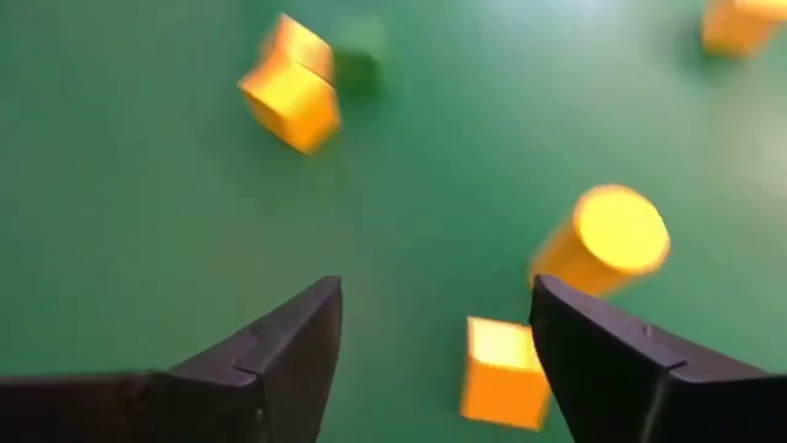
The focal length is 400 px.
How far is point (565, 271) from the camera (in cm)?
14.9
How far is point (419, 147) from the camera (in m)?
0.22
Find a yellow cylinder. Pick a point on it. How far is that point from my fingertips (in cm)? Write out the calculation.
Where the fingertips would meet: pixel (439, 291), depth ≈ 10.9 cm
Yellow cylinder: pixel (608, 247), depth ≈ 12.9 cm
Forward = object depth - fingertip depth = 12.9 - 10.9 = 2.0 cm
Right of the fingertips ≈ 5.7 cm
Down from the fingertips ≈ -1.1 cm
Straight-line distance = sqrt(forward^2 + right^2 + down^2) = sqrt(2.0^2 + 5.7^2 + (-1.1)^2) = 6.1 cm
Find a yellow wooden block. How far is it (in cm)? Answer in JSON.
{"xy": [507, 387], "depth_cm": 15.3}
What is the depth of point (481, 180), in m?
0.21
